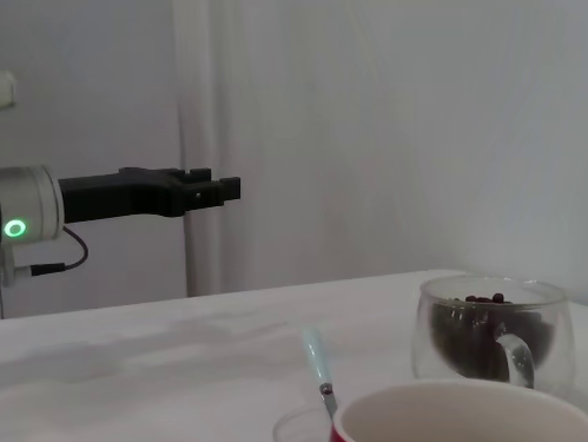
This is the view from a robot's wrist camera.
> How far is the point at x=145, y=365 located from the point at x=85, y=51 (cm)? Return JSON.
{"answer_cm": 99.9}
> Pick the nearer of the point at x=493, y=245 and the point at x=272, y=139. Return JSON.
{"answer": "point at x=493, y=245"}
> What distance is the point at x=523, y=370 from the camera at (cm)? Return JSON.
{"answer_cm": 35.9}
